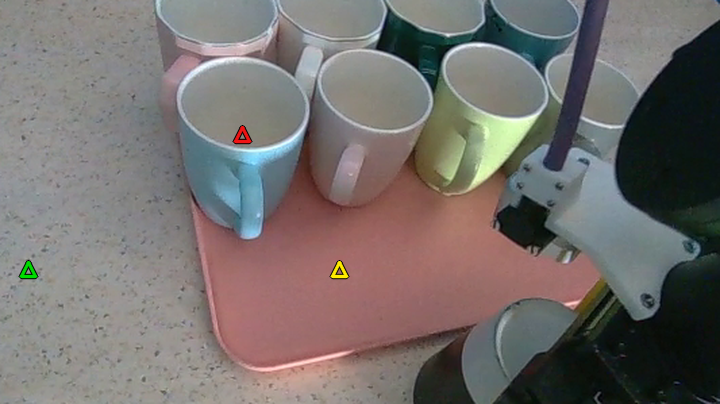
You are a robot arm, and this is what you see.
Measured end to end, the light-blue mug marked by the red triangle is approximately 11 cm.
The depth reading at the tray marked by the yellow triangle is 40 cm.
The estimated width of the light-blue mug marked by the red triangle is 8 cm.
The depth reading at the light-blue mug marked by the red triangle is 35 cm.
